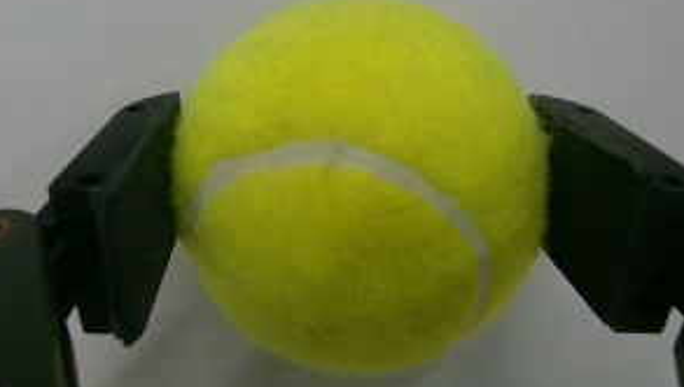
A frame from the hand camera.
What's the distance to the point at <271, 371> from the camera position? Report lengths in inches. Use a full sentence. The range from the camera to the point at <271, 371> is 5 inches.
What's the distance to the point at <486, 120> from the camera position? Report lengths in inches. Use a full sentence. The range from the camera to the point at <486, 120> is 3 inches.
What's the distance to the point at <421, 311> from the camera position? Report lengths in inches. Use a full sentence. The range from the camera to the point at <421, 311> is 3 inches.
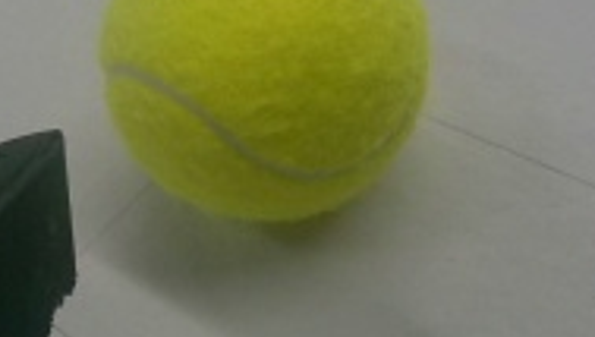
What's the distance to the point at <243, 322> from the camera position? Report lengths in inches. Use a full sentence. The range from the camera to the point at <243, 322> is 6 inches.
What's the distance to the point at <574, 99> from the camera position? Report lengths in inches. Use a full sentence. The range from the camera to the point at <574, 99> is 7 inches.
What's the distance to the point at <55, 7> from the camera position? Report lengths in inches. Use a full sentence. The range from the camera to the point at <55, 7> is 8 inches.
